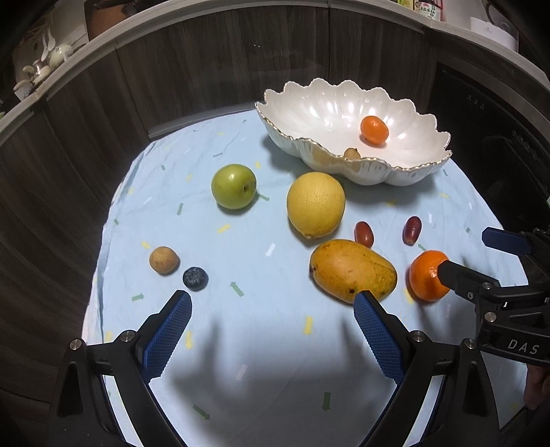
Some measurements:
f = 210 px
the point at x=148, y=156 depth: 31.2 cm.
depth to the pale blue cloth at pixel x=213, y=330: 15.5 cm.
depth at the mango at pixel x=352, y=270: 14.6 cm.
the brown fruit at pixel x=164, y=260 depth estimate: 17.5 cm.
the point at x=138, y=96 z distance from camera: 43.4 cm.
camera range to the point at x=90, y=260: 62.2 cm.
